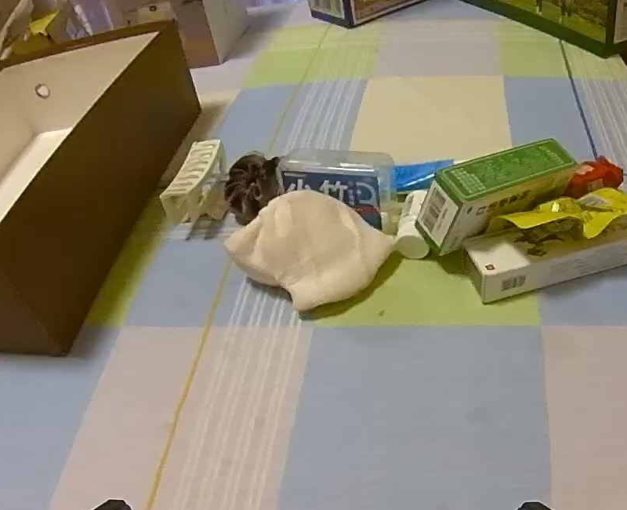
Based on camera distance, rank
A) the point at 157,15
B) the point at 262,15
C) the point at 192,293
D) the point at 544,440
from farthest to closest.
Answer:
the point at 262,15
the point at 157,15
the point at 192,293
the point at 544,440

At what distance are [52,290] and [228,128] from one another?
27.6cm

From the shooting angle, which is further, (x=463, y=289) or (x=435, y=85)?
(x=435, y=85)

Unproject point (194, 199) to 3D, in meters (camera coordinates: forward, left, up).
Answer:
(0.457, 0.093, 0.045)

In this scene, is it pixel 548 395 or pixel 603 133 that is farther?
pixel 603 133

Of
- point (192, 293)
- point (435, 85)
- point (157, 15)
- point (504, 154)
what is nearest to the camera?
point (504, 154)

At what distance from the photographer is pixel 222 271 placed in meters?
0.44

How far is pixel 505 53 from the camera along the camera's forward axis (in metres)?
0.63

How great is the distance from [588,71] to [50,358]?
60.3 centimetres

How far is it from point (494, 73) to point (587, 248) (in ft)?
1.01

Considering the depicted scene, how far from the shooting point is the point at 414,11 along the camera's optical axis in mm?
753

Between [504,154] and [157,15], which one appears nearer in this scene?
[504,154]

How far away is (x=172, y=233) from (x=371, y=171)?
182 mm

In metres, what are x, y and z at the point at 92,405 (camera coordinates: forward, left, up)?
(0.365, 0.150, -0.096)

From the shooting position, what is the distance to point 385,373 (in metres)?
0.35

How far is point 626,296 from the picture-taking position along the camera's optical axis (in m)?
0.36

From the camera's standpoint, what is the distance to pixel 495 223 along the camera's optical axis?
0.38 m

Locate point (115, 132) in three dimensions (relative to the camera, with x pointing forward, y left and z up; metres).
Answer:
(0.466, 0.164, 0.107)

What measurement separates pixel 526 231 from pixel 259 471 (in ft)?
0.77

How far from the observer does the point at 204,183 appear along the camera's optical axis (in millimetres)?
472

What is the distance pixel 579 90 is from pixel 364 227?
32.7 centimetres

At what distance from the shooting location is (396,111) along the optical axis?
0.57 metres

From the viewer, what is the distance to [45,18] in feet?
4.07
